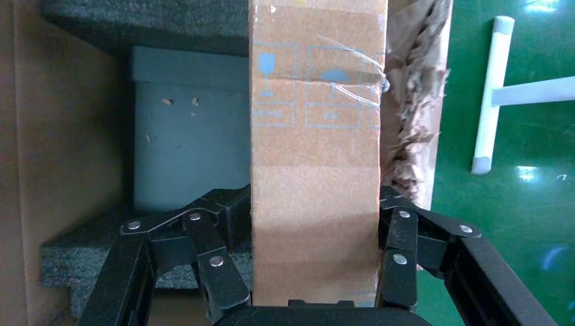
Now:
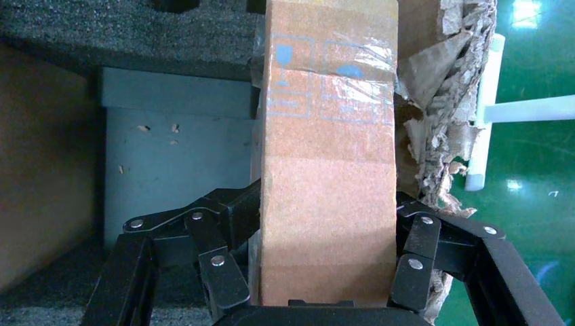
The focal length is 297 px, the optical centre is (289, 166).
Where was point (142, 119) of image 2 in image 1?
[166, 92]
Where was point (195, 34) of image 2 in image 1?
[216, 13]
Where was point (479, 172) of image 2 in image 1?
[486, 155]
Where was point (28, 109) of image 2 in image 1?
[72, 81]
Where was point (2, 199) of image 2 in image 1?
[55, 158]
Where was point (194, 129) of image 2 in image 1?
[213, 102]
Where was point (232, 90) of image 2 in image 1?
[246, 66]
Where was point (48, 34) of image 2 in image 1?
[93, 14]
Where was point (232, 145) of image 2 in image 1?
[246, 116]
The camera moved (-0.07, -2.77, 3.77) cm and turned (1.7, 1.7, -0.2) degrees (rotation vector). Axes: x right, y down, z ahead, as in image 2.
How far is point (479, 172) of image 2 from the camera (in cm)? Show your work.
Same point in image 1: (486, 155)
Lens distortion: small
Without the rotation = (486, 155) rotated by (-1.7, -1.7, 0.2) degrees = (473, 165)
Shift in y = 165 - 172 = -7 px, too small to triangulate
Depth: about 117.3 cm
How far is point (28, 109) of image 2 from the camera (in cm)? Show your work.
Same point in image 1: (72, 81)
Lens distortion: small
Without the rotation = (72, 81) rotated by (-1.7, -1.7, 0.2) degrees = (60, 88)
Shift in x = 60 - 28 = 32 px
Pixels from centre = 60 - 289 = -229 px
Depth = (focal length * move right - pixels from centre * move ahead) / shift = (297 * (-0.07) - (-229) * 3.77) / 32 = (-20.79 - (-863.33)) / 32 = 842.54 / 32 = 26.3 cm
